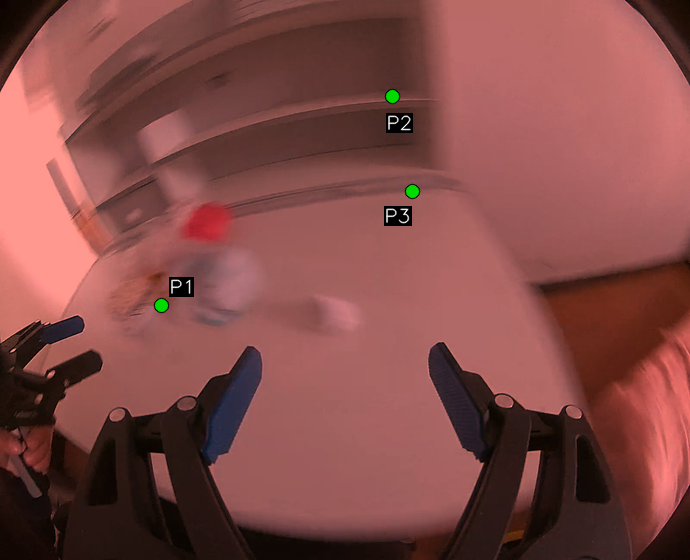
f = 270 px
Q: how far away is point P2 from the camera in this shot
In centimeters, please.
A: 33.3
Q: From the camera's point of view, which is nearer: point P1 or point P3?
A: point P1
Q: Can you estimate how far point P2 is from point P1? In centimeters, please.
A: 44.7
